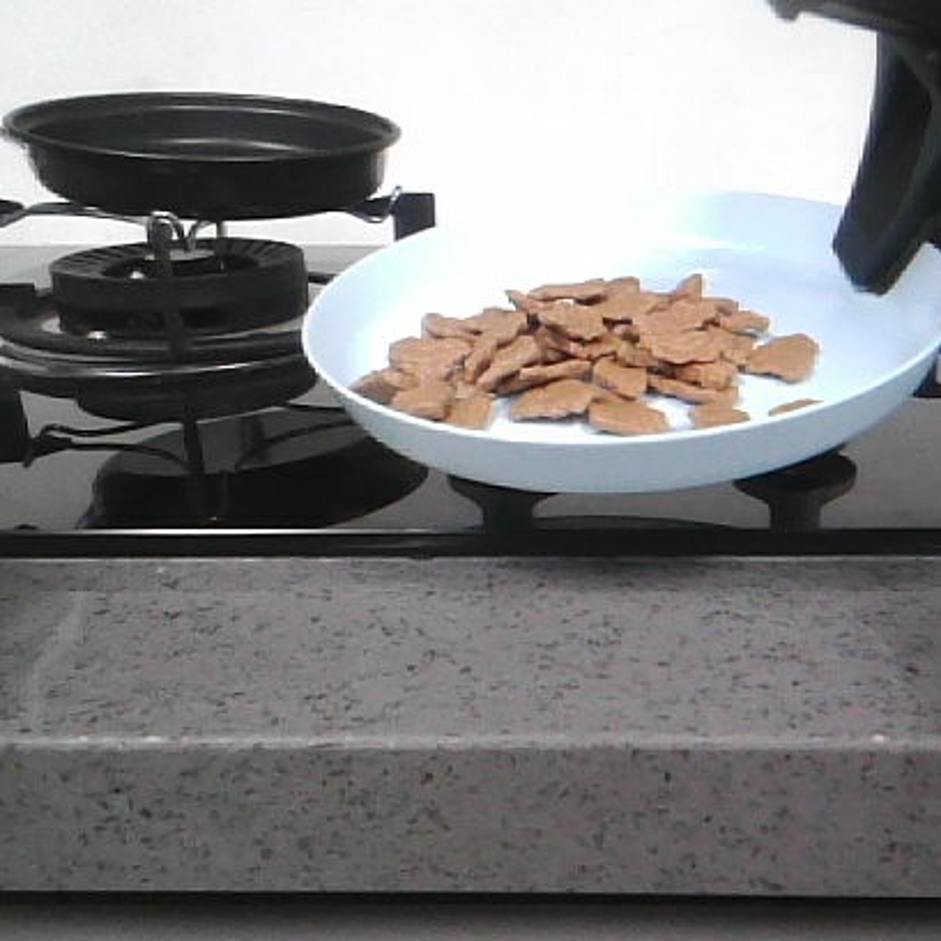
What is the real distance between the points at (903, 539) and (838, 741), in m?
0.09
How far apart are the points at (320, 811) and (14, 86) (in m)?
0.72
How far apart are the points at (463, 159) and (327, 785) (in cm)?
61.9
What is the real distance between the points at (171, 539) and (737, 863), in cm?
18.1
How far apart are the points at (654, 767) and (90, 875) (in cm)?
12.6
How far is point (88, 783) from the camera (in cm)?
23.8
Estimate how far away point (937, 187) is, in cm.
31.9
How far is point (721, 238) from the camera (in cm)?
39.5
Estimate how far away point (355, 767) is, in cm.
23.6
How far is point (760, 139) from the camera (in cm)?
75.8
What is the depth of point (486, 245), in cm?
39.2
